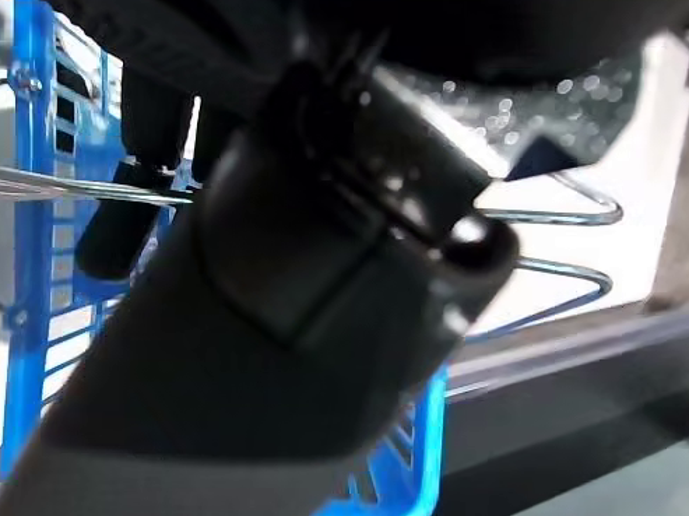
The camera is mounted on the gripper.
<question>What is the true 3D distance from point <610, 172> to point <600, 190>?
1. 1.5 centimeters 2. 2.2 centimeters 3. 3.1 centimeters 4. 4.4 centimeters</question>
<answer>4</answer>
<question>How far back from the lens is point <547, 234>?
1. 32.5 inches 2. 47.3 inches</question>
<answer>1</answer>
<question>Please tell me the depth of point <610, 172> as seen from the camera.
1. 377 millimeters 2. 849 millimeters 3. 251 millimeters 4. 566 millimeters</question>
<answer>2</answer>
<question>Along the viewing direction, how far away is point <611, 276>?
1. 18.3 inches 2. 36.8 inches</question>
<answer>2</answer>
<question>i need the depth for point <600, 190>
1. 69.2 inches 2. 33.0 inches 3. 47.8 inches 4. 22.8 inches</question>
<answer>2</answer>
